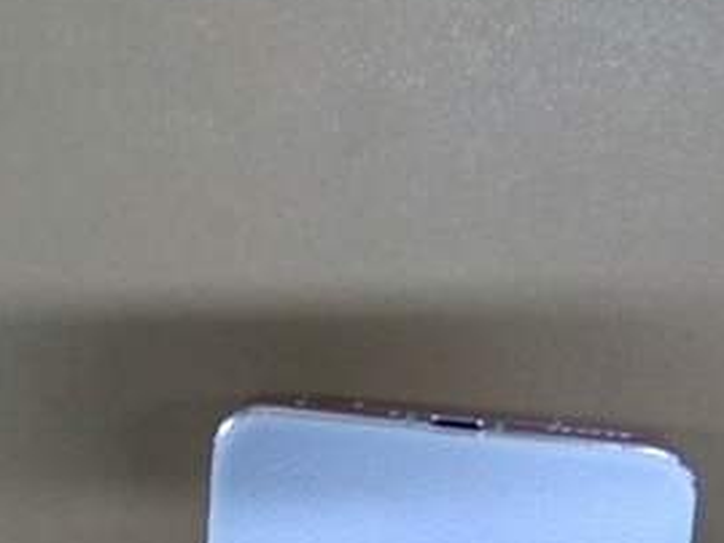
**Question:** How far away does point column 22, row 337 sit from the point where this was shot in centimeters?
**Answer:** 17 cm

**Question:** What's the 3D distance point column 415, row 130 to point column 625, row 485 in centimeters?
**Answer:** 6 cm

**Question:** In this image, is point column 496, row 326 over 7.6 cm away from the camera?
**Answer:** yes

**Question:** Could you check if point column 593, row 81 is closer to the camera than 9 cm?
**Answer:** no

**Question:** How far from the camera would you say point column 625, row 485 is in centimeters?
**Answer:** 15 cm

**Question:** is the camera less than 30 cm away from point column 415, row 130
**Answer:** yes

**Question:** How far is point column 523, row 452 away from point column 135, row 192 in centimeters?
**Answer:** 7 cm

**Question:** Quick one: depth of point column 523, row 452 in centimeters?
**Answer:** 15 cm

